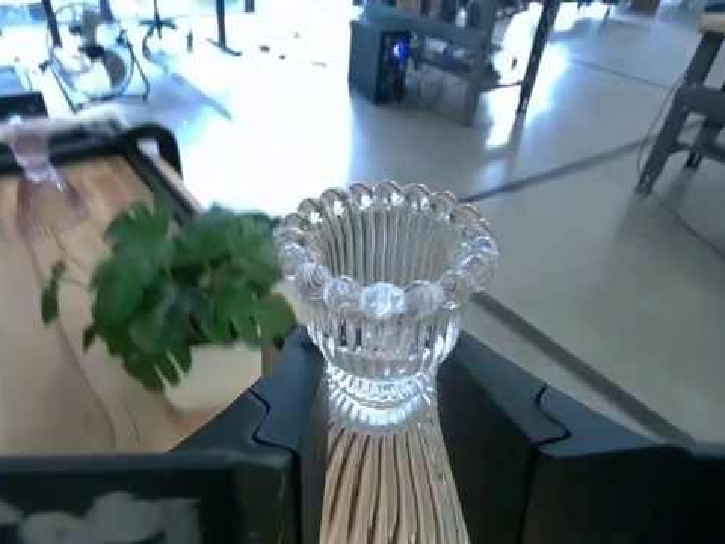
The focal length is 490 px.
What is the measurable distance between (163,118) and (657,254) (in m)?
2.75

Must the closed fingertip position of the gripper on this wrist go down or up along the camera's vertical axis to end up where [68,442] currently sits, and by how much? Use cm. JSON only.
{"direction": "down", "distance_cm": 9.1}

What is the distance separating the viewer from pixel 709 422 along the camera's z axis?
1.44 meters

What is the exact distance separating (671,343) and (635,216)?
89.0cm

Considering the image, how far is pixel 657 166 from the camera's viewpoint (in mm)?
2579

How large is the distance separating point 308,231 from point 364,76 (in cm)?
360.3

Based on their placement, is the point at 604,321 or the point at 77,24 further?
the point at 77,24

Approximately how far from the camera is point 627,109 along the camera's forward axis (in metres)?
3.60

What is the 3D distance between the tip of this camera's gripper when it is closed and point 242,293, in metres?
0.17

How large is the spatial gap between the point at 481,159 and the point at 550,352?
1475mm

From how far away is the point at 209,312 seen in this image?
25.9 cm

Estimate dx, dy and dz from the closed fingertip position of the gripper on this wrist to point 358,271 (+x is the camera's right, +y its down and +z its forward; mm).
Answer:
(-7, -19, 5)

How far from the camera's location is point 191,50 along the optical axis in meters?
4.18

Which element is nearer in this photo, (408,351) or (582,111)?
(408,351)

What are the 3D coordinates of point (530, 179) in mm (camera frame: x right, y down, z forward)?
(887, -491, 2633)

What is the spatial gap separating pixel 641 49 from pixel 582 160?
2.70 m

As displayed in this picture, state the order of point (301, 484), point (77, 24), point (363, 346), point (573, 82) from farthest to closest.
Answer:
point (573, 82) → point (77, 24) → point (363, 346) → point (301, 484)

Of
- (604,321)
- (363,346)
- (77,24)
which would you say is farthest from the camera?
(77,24)

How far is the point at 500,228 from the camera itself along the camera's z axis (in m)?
2.20

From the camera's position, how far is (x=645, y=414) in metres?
1.44

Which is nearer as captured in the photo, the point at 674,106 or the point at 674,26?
the point at 674,106

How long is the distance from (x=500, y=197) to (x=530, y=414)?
250.1cm

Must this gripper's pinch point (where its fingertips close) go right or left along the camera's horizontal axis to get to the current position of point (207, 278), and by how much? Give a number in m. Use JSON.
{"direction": "left", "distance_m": 0.093}

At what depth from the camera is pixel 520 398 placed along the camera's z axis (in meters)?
0.07

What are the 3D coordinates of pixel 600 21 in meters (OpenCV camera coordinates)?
(2.528, -2.661, 5.293)

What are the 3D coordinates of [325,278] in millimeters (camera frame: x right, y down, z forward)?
(-7, 1, 90)

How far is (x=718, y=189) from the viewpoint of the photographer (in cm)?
264.9
